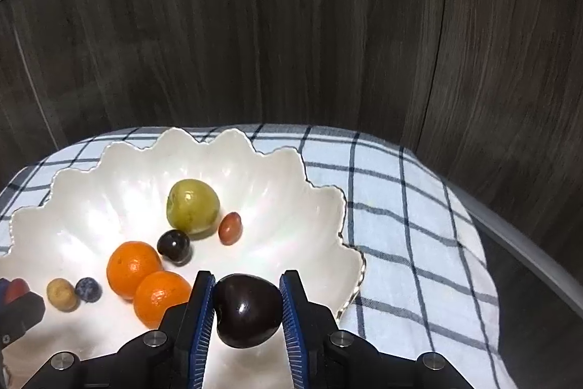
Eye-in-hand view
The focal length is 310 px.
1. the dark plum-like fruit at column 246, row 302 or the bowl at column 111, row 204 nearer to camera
the dark plum-like fruit
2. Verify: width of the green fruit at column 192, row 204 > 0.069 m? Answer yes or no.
no
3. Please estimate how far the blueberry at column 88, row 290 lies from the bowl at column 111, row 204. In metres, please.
0.097 m
